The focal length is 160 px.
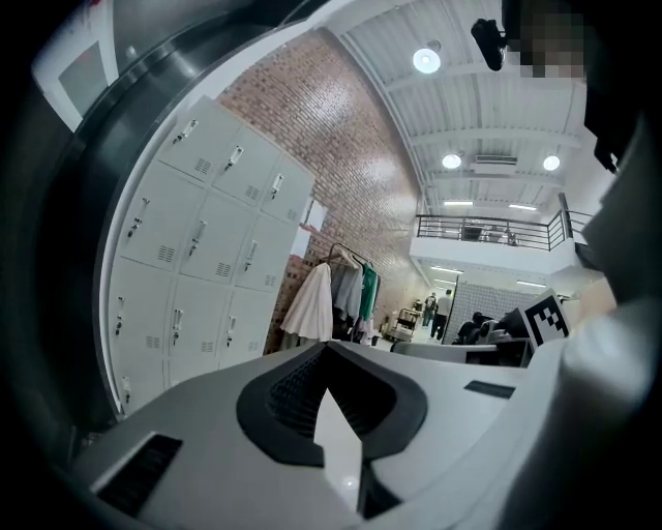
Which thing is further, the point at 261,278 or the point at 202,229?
the point at 261,278

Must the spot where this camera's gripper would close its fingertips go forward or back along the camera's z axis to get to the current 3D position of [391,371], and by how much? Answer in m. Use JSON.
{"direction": "back", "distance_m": 0.045}

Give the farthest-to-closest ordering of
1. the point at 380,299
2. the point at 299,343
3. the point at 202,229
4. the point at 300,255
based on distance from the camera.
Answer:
the point at 380,299, the point at 300,255, the point at 299,343, the point at 202,229

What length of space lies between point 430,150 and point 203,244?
6.30 meters

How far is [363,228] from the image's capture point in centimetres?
242.9

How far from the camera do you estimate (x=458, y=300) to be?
9.771ft

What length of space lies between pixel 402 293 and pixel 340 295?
3.85 meters

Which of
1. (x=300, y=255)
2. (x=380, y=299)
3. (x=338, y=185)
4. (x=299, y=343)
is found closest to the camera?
(x=299, y=343)

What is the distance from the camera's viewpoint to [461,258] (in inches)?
142.78

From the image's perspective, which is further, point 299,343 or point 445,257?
point 445,257

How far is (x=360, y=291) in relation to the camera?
1585 mm

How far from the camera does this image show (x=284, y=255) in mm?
982

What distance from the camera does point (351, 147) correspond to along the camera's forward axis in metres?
1.95

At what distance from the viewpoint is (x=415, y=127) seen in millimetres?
3451

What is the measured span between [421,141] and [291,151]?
4750 millimetres

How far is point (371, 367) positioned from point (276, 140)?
1.70 metres

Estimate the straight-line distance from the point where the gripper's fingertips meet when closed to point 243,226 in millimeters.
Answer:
843

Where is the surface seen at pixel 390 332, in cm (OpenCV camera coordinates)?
(164.5, 189.3, 387.7)

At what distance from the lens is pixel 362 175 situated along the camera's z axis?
2227 mm

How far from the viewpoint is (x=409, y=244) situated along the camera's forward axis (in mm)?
4487

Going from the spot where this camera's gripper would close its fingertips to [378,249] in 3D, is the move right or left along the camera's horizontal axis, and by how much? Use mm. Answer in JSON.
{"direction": "right", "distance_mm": 915}

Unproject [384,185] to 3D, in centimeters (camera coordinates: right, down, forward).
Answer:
(107.6, -153.6, 281.3)

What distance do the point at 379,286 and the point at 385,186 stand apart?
2.06 meters

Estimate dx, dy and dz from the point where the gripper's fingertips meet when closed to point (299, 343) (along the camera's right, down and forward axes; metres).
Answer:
(-0.286, 0.677, 1.209)

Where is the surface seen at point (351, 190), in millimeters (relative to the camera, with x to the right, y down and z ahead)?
(299, -1017, 2065)

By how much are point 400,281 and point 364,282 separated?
292.7 cm
